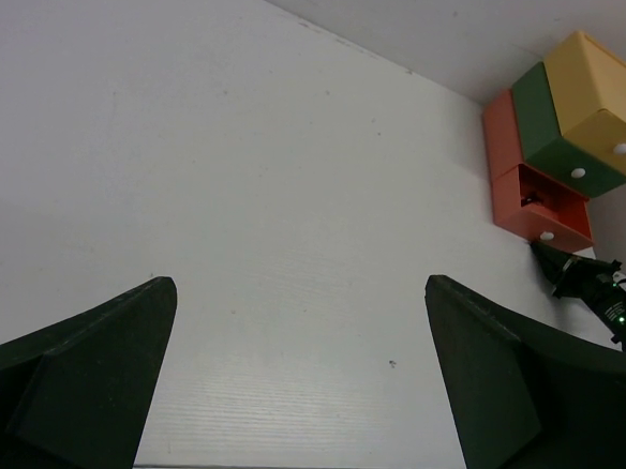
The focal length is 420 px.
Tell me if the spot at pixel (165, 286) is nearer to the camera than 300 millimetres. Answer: yep
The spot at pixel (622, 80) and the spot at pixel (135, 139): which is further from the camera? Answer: the spot at pixel (622, 80)
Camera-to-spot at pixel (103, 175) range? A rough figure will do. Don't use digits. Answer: four hundred forty-one millimetres
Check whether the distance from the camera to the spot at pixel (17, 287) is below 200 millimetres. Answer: nope
